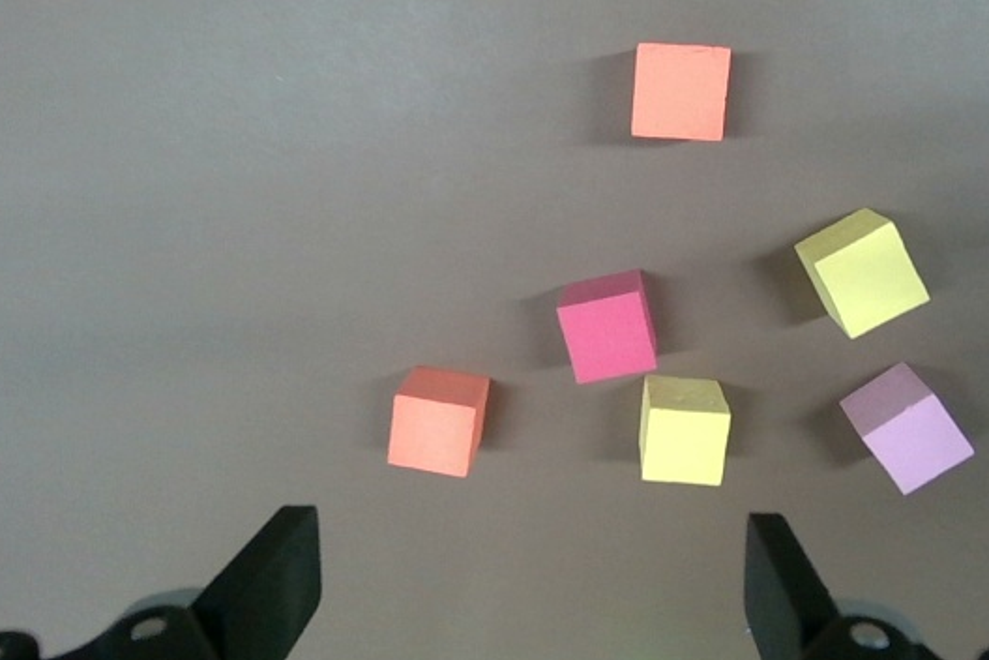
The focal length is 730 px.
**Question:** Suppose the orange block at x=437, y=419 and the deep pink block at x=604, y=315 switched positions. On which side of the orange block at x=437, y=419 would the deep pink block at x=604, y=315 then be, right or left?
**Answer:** Left

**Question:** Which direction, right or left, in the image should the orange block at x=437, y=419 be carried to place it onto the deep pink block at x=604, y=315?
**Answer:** Right

